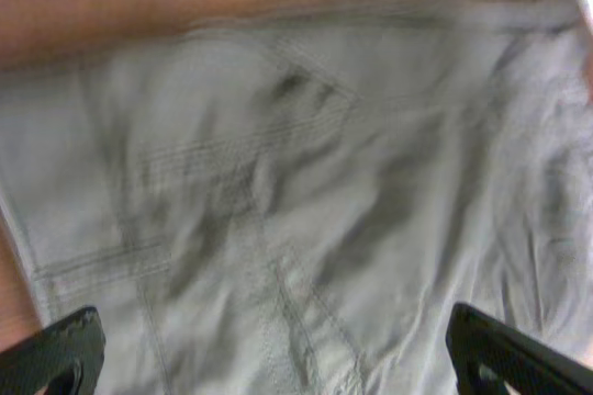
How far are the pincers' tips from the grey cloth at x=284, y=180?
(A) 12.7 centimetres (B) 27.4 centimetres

A

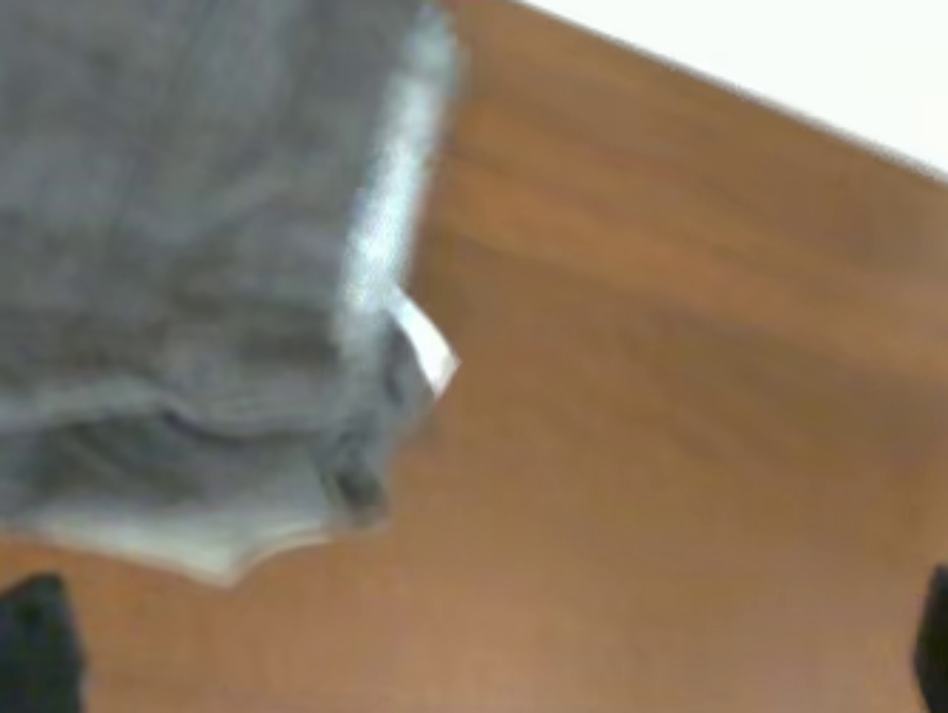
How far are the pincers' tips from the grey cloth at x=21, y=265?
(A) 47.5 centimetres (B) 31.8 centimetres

B

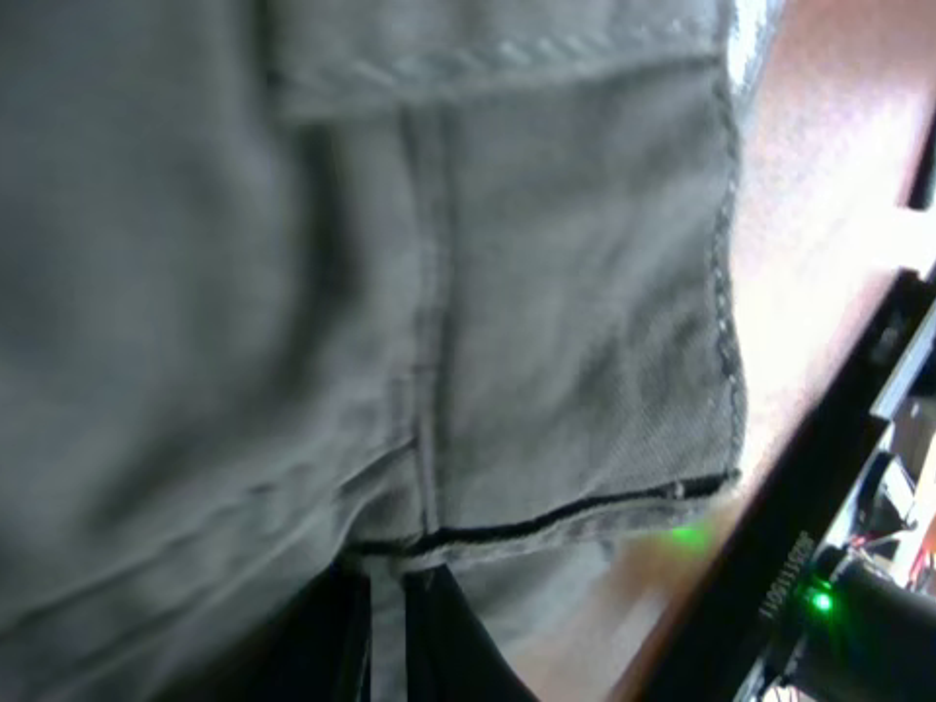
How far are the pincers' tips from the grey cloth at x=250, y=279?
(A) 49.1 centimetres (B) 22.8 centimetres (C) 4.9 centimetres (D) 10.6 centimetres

C

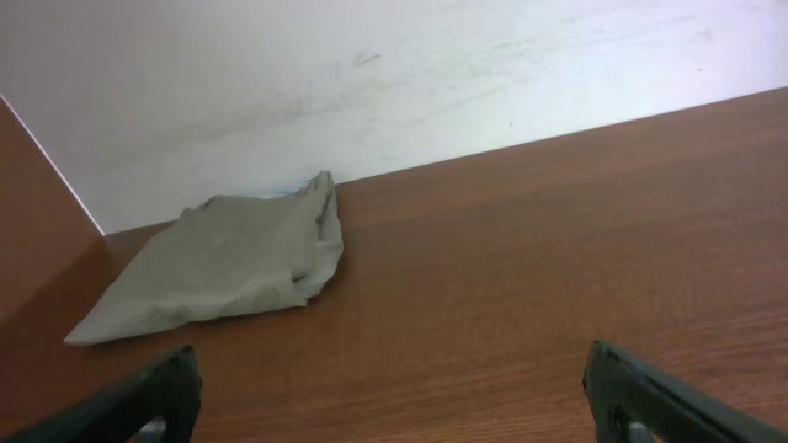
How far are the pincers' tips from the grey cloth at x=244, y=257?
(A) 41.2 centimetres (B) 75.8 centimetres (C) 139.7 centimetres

A

